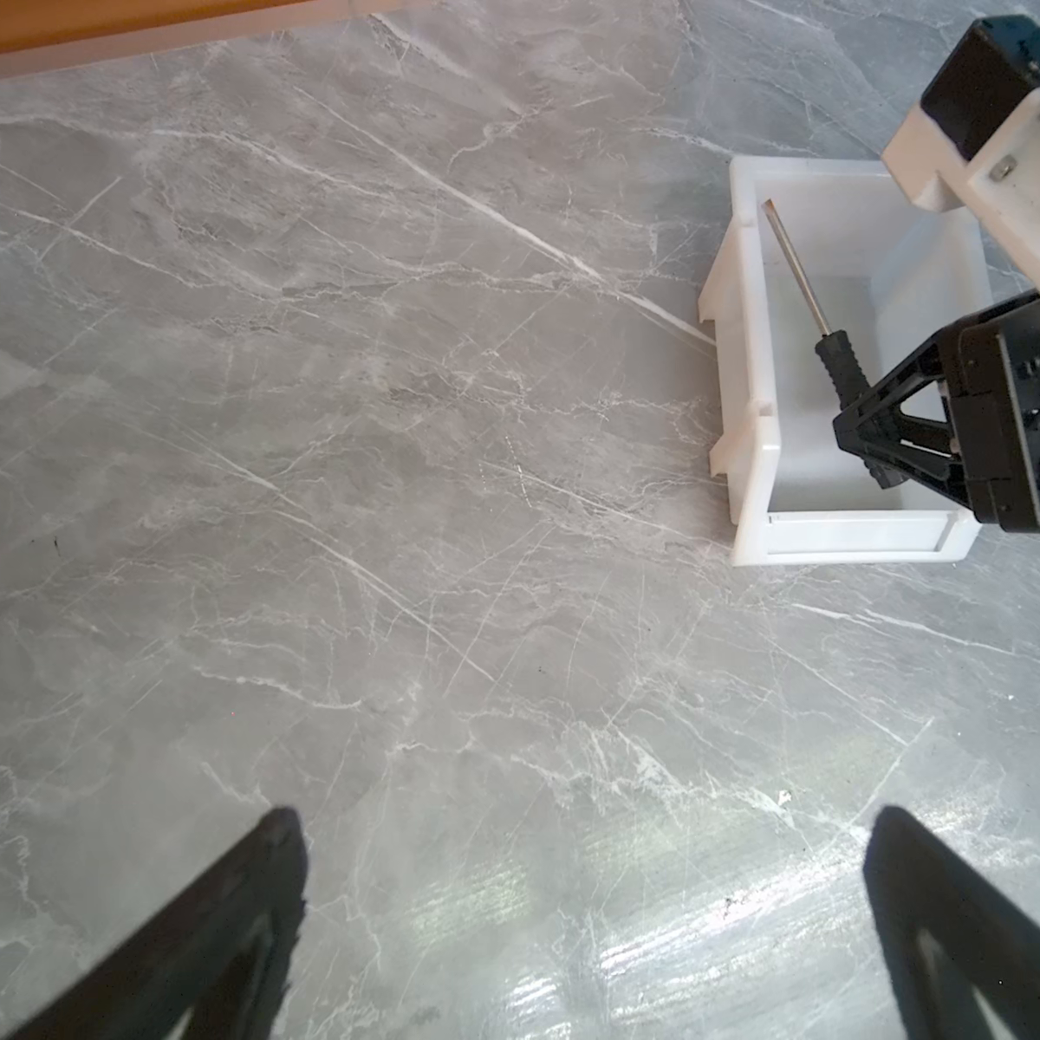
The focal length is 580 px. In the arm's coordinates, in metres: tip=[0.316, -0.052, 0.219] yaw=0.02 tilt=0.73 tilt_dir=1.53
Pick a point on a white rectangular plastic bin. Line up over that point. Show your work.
White rectangular plastic bin: at (897, 269)
Spot straight below the gripper: (566, 733)
Error right in the picture ≈ 0.189 m
Error up in the picture ≈ 0.235 m
Picture right, in the arm's axes = (cos(yaw), sin(yaw)) = (cos(0.02), sin(0.02)) = (1.000, 0.020)
Picture up, in the arm's axes = (-sin(yaw), cos(yaw)) = (-0.020, 1.000)
Move = error right × picture right + error up × picture up = 0.189 × (1.000, 0.020) + 0.235 × (-0.020, 1.000) = (0.184, 0.239) m
Goal = tip + move = (0.316, -0.052) + (0.184, 0.239) = (0.500, 0.187) m
Distance to move = √(0.184² + 0.239²) = 0.302 m
Lined up already (within 0.02 m)? 0.302 ≥ 0.02, so no
